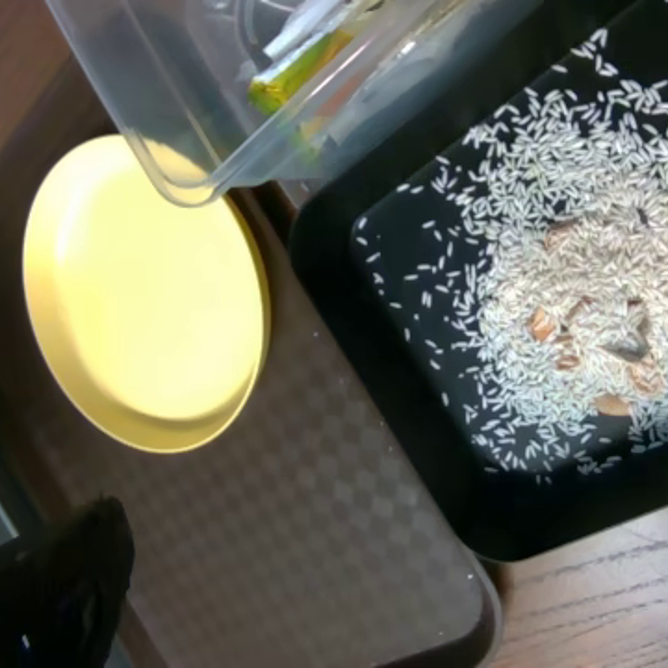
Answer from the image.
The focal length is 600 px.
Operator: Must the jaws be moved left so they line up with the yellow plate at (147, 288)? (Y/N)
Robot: Y.
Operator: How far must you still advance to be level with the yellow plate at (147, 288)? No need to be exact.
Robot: 0.27m.
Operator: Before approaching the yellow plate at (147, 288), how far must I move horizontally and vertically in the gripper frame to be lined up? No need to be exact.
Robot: Left 0.17m and down 0.06m.
